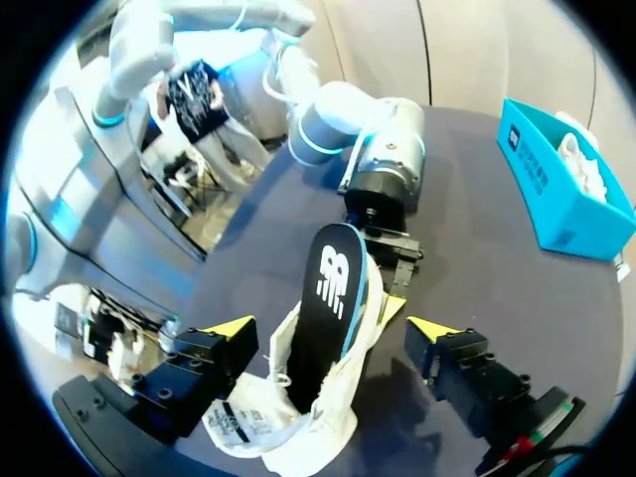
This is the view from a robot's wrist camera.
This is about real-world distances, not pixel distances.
> What distance separates pixel (351, 101) from pixel (281, 369)? Tell me briefly.
About 35.4 cm, straight-line.
> Distance between pixel (386, 264) and pixel (397, 243) please
Tell me briefly.
roughly 4.1 cm
> camera to pixel (351, 101) distance pls
Tell me briefly.
Approximately 26.4 cm.
